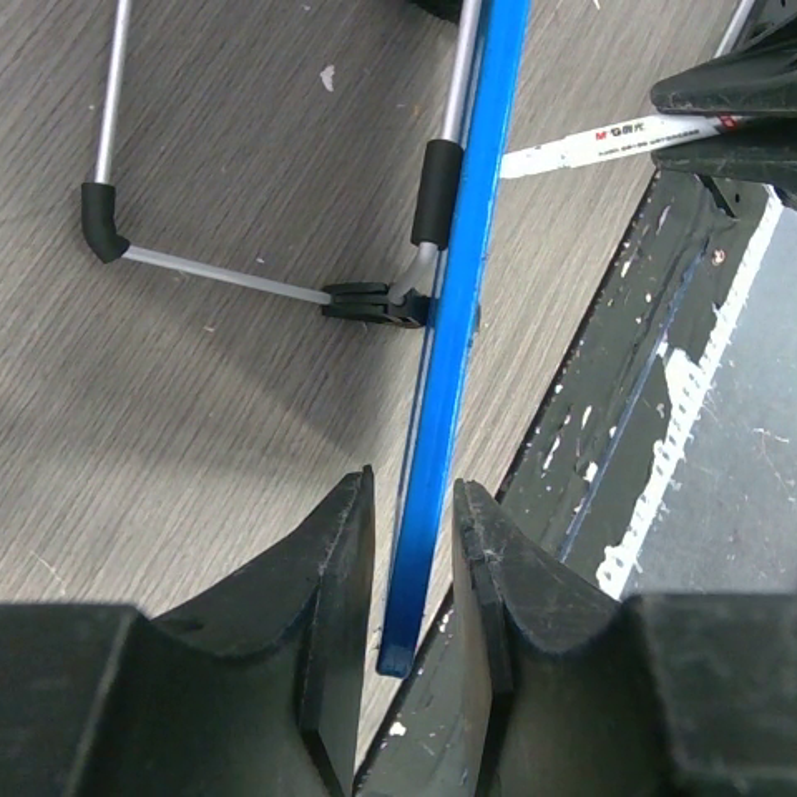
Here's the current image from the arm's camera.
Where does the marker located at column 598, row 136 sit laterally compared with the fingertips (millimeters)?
right 59 mm
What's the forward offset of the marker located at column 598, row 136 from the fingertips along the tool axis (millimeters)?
127 mm
